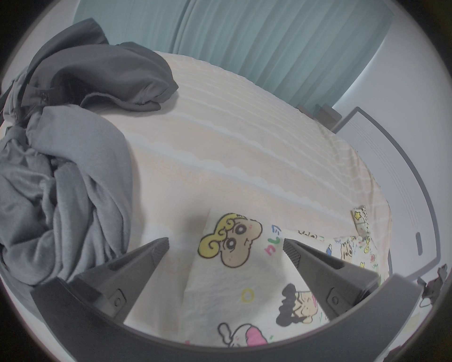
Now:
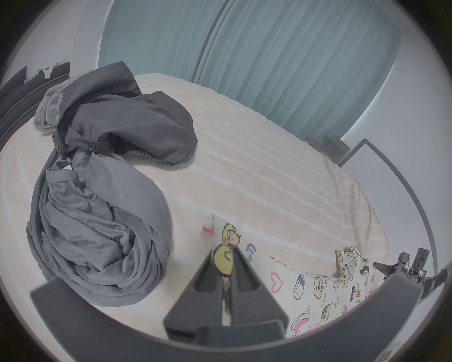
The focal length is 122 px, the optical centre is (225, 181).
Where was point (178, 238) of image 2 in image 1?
[151, 202]
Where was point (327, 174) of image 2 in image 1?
[324, 139]
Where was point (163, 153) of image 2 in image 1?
[128, 90]
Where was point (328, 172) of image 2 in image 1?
[324, 137]
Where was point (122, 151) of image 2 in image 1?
[78, 99]
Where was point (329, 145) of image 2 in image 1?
[321, 114]
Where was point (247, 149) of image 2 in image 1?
[240, 102]
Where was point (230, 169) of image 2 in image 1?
[224, 117]
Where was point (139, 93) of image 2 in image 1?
[106, 46]
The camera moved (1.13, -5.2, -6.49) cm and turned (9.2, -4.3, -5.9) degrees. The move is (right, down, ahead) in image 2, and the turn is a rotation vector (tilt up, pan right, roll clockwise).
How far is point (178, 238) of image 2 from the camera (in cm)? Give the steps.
Same point in image 1: (151, 202)
Lens distortion: too large to triangulate
Estimated depth: about 14.8 cm
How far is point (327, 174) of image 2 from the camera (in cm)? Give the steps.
Same point in image 1: (324, 139)
Lens distortion: too large to triangulate
Estimated depth: about 62.6 cm
